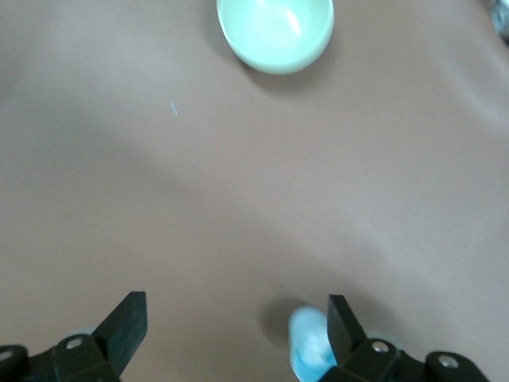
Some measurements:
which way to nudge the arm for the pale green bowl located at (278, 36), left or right The pale green bowl located at (278, 36)? right.
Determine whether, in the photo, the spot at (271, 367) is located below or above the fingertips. In the photo, the spot at (271, 367) is below the fingertips.
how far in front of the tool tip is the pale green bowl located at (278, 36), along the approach Approx. 0.26 metres.
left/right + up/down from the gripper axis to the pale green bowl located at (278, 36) Move 0.04 metres to the right and 0.25 metres up.
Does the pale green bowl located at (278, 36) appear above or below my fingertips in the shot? In the shot, the pale green bowl located at (278, 36) is above the fingertips.
